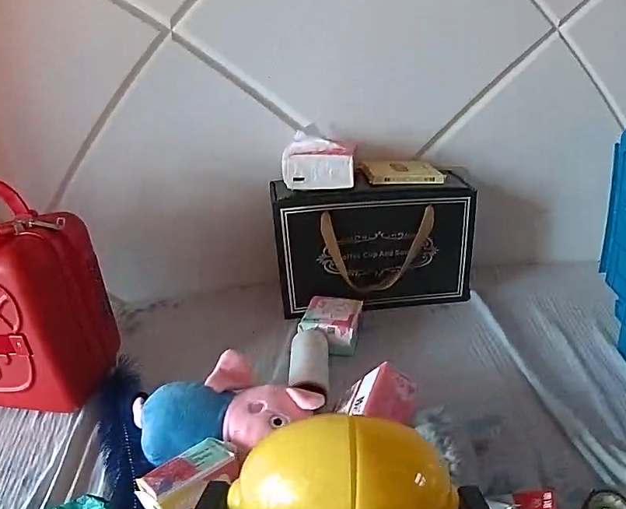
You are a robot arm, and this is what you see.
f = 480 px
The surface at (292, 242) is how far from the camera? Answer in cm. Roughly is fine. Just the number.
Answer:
63
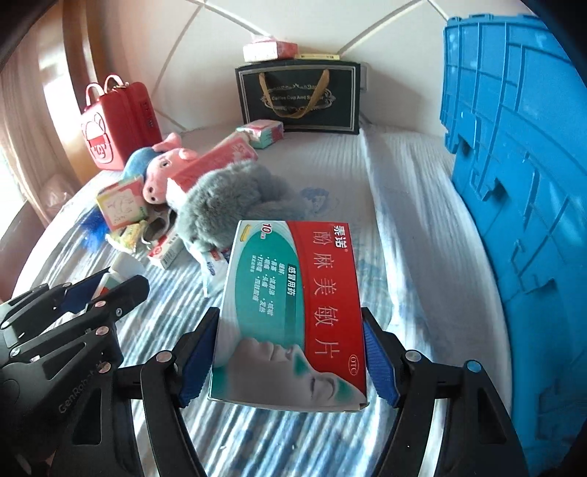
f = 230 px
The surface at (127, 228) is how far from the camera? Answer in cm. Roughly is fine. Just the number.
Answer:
27
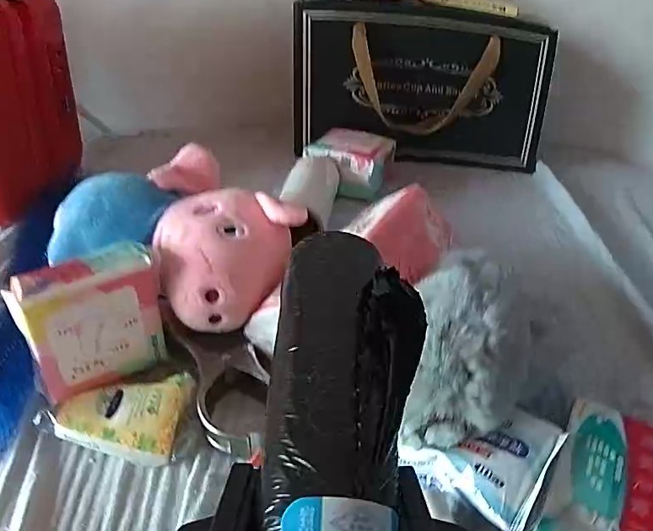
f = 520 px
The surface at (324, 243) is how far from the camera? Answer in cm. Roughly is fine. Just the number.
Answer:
14
